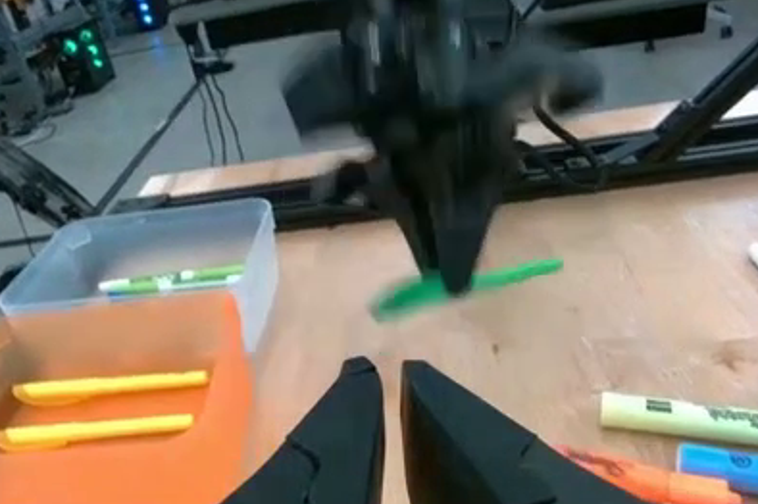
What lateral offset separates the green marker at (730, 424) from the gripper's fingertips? Taken left-right from the claw, the green marker at (730, 424) is located 18.9 cm right.
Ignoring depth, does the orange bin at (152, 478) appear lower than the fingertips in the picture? Yes.
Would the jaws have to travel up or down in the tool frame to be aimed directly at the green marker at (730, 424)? In gripper coordinates, pointing straight at the green marker at (730, 424) requires the gripper to move down.
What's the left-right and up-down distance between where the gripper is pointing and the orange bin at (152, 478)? Aiming the tool tip at the orange bin without moving forward requires 9.7 cm left and 15.1 cm down.
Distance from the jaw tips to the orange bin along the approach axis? For the fingertips to be even with the orange bin, the arm must advance 16.5 cm.
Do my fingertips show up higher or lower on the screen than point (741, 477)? The fingertips are higher in the photo.
